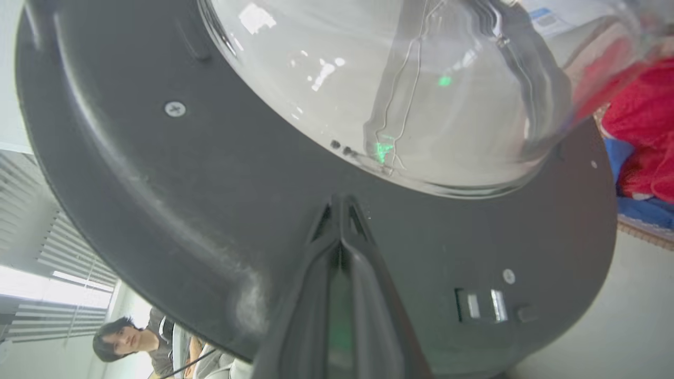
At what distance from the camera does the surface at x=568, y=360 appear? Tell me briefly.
Depth: 43.0 centimeters.

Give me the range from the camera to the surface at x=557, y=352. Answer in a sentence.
It's roughly 44.7 centimeters from the lens.

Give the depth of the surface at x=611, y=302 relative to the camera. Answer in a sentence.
It's 39.7 centimeters away.

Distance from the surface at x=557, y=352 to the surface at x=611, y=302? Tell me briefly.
13.2 centimeters

